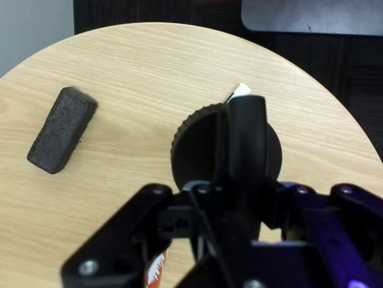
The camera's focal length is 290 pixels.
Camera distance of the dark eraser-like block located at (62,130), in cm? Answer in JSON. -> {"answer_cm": 41}
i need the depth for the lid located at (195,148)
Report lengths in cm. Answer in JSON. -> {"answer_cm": 19}
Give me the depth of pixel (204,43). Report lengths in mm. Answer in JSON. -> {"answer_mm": 413}
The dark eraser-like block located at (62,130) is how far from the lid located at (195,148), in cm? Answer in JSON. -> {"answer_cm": 29}
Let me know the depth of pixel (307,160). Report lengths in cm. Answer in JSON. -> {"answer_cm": 44}
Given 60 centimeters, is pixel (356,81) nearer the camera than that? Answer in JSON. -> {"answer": false}
